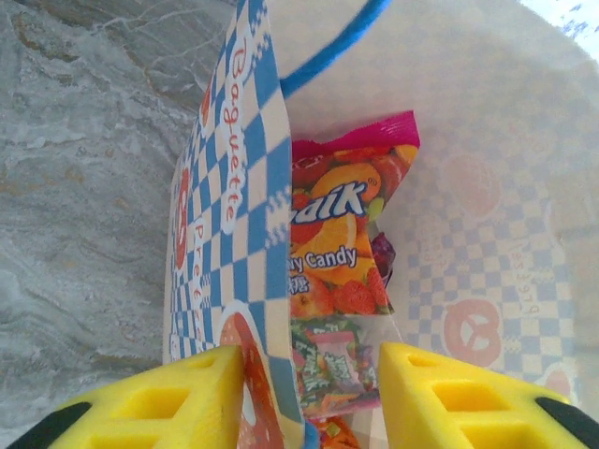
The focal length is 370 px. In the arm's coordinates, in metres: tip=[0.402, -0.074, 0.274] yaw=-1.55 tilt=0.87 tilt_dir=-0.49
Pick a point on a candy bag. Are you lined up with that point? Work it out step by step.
Candy bag: at (342, 234)
Spot straight below the gripper: (158, 342)
Gap right in the image ≈ 0.067 m
Gap up in the image ≈ 0.062 m
Image right, in the arm's axes = (cos(yaw), sin(yaw)) = (cos(-1.55), sin(-1.55)) = (0.021, -1.000)
Image up, in the arm's axes = (-sin(yaw), cos(yaw)) = (1.000, 0.021)
Move = gap right × image right + gap up × image up = 0.067 × (0.021, -1.000) + 0.062 × (1.000, 0.021) = (0.063, -0.066) m
New position = tip + move = (0.402, -0.074) + (0.063, -0.066) = (0.465, -0.140) m
Distance to move = √(0.063² + (-0.066)²) = 0.091 m
Lined up (within 0.02 m)? 0.091 ≥ 0.02, so no
